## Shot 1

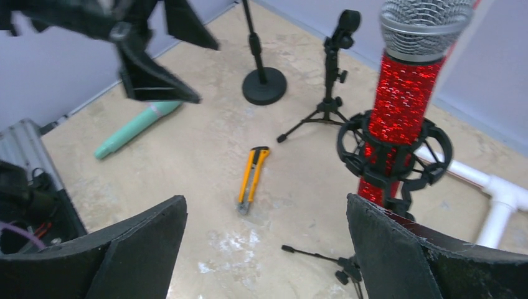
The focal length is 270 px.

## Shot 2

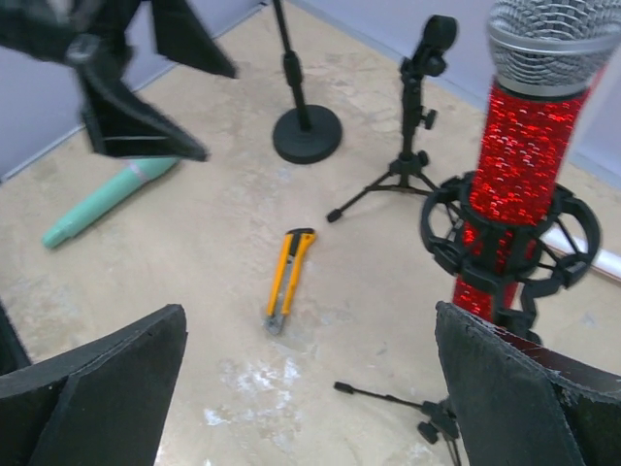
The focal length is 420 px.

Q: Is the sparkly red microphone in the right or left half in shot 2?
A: right
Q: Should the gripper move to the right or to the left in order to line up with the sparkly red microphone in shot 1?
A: right
